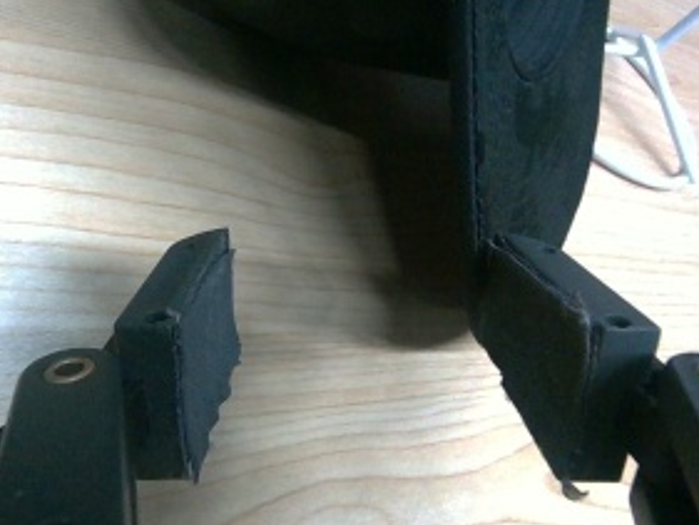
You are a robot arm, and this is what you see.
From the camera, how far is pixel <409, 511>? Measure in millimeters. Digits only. 129
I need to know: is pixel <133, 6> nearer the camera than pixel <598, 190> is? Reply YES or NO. YES
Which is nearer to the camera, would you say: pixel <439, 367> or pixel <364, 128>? pixel <439, 367>
